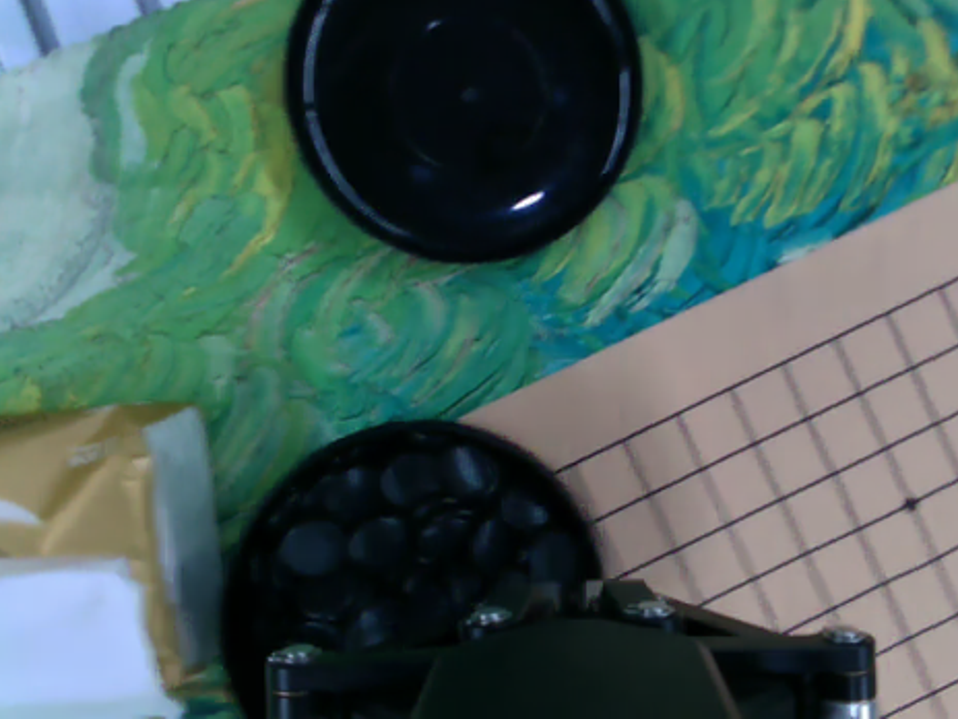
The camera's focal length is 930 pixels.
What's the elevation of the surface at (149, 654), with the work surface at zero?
It's 2.1 inches up.
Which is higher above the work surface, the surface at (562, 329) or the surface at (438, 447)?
The surface at (438, 447) is higher.
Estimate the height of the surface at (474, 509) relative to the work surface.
Its height is 1.4 inches.
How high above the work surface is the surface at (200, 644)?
Its height is 1.3 inches.
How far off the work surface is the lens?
It's 14.2 inches up.
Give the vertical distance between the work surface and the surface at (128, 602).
Its height is 2.3 inches.
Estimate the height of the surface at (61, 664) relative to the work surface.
It's 2.2 inches up.
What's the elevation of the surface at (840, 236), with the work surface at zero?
It's 0.0 inches up.
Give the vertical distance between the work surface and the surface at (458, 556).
It's 1.4 inches up.
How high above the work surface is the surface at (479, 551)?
It's 1.5 inches up.
